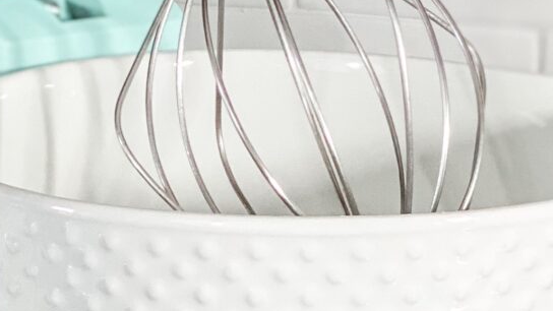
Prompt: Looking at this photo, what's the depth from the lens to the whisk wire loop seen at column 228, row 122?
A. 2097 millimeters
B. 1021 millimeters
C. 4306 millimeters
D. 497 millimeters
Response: B

